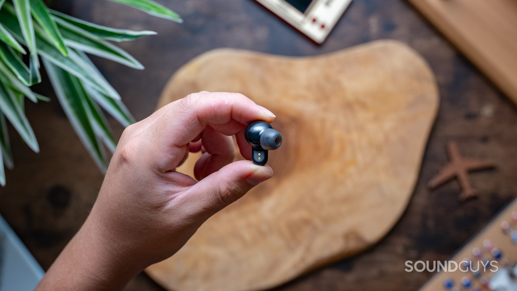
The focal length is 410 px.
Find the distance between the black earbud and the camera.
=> 21.1 cm
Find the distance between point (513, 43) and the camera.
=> 43.1 cm
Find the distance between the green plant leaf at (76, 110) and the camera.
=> 36.8 cm
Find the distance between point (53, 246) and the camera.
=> 44.0 cm
